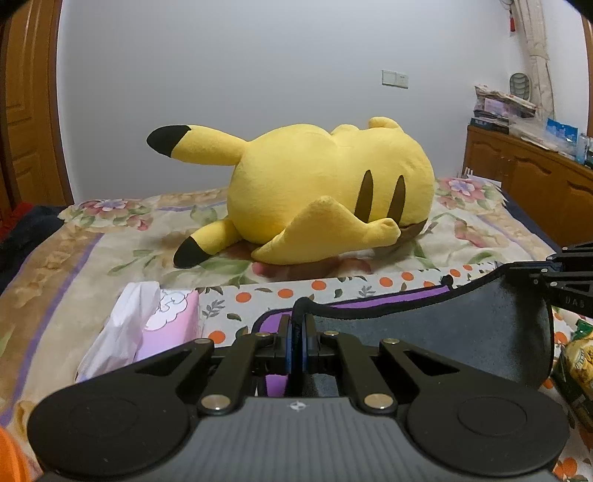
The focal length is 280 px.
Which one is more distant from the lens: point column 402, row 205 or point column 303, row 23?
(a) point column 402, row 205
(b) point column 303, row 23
b

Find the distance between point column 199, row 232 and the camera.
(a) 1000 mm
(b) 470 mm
b

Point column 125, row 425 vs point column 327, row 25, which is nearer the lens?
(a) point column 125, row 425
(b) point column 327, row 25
a

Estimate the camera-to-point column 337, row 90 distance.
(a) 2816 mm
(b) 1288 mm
b

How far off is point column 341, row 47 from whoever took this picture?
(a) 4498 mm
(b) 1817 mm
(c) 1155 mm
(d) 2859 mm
c

